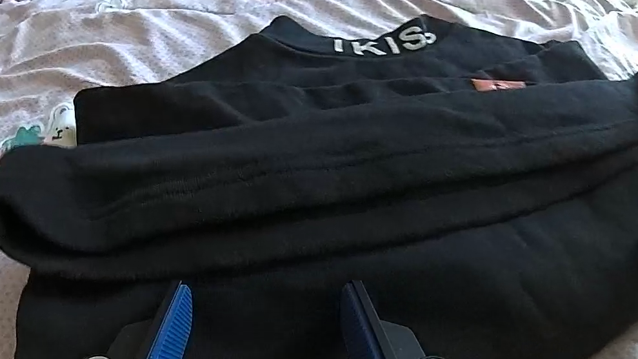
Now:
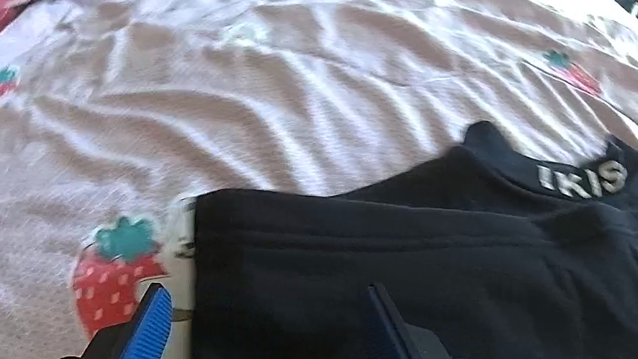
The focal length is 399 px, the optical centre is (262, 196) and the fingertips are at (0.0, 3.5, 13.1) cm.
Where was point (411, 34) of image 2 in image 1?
out of view
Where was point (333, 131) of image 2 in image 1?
[168, 49]
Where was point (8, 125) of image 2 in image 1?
out of view
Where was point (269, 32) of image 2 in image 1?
[131, 0]
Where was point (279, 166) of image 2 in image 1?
[124, 76]
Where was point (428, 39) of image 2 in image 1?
out of view
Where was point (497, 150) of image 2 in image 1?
[291, 33]
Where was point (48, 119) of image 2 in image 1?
out of view
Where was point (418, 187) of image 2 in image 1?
[220, 65]
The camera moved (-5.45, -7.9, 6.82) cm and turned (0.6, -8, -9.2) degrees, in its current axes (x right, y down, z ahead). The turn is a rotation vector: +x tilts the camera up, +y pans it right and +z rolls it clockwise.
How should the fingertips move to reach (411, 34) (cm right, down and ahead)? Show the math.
Match in image 1: out of view, so can't triangulate
Depth ≈ 28.5 cm
Right of the camera ≈ 11.9 cm
Down from the camera ≈ -12.9 cm
Offset = (right, down, depth) - fingertips = (11.9, -12.9, 28.5) - (0.0, 3.5, 13.1) = (11.9, -16.4, 15.4) cm
Would the fingertips close on that exact spot? no
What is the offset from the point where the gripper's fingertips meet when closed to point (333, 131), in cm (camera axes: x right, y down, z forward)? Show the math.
Match in image 1: (168, 49)
Lens distortion: too large to triangulate
Depth ≈ 22.5 cm
Right of the camera = (x - centre x) * depth / focal length = (333 - 262) * 22.5 / 399 = 4.0 cm
Down from the camera = (y - centre y) * depth / focal length = (131 - 196) * 22.5 / 399 = -3.7 cm
Offset = (right, down, depth) - fingertips = (4.0, -3.7, 22.5) - (0.0, 3.5, 13.1) = (4.0, -7.2, 9.4) cm
Would the fingertips close on that exact spot? no
